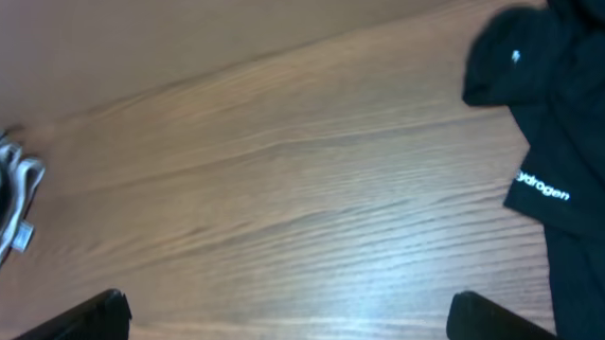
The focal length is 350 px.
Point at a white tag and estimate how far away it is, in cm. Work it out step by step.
Pixel: (19, 244)
Opposite edges: (17, 250), (28, 224)
Apparent span = sqrt((28 - 17)^2 + (250 - 224)^2) = 28 px
Physical span ≈ 4.7 cm
Distance from the camera = focal length * physical span / apparent span = 350 * 4.7 / 28 = 58.8 cm
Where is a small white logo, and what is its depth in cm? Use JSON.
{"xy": [522, 178], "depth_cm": 34.3}
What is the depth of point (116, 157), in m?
0.567
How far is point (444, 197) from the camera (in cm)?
37.2
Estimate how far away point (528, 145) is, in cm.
36.0
